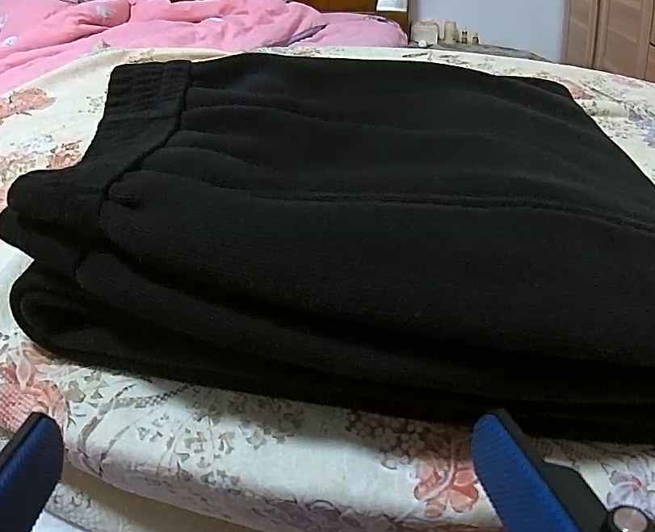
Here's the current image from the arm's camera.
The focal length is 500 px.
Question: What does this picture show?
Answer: A folded black garment with a ribbed band lies on a floral-covered bed, with pink bedding behind it and two blue gripper fingers in the foreground.

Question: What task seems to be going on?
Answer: The gripper seems to be folding or handling a black garment on a bed.

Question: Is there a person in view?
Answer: No, nobody is visible.

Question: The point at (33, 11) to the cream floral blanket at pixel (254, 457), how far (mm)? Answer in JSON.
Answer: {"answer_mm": 1733}

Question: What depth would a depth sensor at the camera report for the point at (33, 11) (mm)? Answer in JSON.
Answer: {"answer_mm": 1295}

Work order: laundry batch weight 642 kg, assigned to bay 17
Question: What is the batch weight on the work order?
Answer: The batch weight is 642 kg.

